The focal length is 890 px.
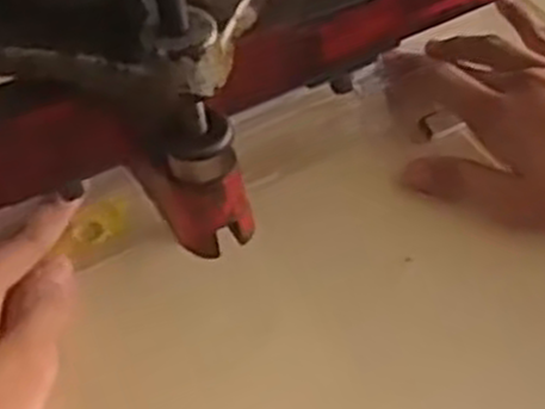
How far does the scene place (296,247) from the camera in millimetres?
409

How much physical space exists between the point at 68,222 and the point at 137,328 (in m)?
0.06

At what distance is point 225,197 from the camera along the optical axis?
12.53 inches

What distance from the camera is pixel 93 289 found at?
402 millimetres

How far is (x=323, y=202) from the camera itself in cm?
42.7

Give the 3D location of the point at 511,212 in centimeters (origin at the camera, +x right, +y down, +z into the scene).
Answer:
(10.7, 0.4, 39.1)

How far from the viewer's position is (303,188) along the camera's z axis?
0.44m

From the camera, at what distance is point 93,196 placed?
436 millimetres

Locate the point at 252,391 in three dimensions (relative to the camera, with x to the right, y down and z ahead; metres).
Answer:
(-0.006, 0.073, 0.365)

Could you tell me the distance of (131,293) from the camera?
1.315ft

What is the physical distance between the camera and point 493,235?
0.39m

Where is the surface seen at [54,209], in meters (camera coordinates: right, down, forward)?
(-0.089, 0.001, 0.413)

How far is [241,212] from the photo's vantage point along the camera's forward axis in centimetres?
33.0
